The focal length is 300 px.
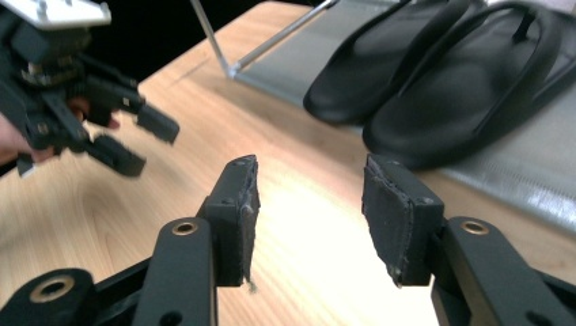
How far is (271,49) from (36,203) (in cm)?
39.2

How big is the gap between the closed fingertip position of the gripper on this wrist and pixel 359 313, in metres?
0.142

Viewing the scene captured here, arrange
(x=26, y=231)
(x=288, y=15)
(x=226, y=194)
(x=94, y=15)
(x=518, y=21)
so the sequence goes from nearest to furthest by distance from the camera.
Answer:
1. (x=226, y=194)
2. (x=94, y=15)
3. (x=518, y=21)
4. (x=26, y=231)
5. (x=288, y=15)

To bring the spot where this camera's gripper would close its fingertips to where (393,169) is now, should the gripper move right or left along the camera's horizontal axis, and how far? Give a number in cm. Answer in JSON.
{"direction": "right", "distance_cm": 2.4}

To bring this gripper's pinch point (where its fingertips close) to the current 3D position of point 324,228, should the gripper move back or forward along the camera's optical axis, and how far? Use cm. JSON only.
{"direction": "forward", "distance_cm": 14.0}

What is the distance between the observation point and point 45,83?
22.3 centimetres

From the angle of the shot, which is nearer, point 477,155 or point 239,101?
point 477,155

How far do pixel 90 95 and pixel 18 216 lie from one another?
0.242 metres

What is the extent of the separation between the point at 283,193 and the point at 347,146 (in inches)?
3.26

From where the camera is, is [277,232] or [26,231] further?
[26,231]

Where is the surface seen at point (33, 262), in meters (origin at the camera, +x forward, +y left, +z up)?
(0.317, 0.274, -0.108)

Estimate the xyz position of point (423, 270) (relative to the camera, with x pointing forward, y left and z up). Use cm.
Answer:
(7.6, -3.5, -2.8)

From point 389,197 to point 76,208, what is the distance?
396 millimetres

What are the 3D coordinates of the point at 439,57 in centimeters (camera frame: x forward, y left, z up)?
(29.3, -15.2, 10.5)

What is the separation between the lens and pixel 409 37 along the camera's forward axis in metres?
0.345

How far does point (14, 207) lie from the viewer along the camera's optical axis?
388 mm

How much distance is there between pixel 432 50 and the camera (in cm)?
28.0

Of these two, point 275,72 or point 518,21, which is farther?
point 275,72

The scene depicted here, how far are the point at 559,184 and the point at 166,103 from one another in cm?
46.7

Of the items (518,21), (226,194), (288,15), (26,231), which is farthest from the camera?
(288,15)

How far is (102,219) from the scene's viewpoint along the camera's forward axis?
1.083ft

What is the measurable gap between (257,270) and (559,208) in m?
0.230

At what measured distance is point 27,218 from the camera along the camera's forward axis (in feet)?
1.201

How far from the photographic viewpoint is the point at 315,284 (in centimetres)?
22.5

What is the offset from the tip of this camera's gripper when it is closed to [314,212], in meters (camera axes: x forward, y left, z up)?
(0.153, -0.016, -0.038)

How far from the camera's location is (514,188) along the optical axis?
22.8 cm

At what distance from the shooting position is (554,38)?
24.6 centimetres
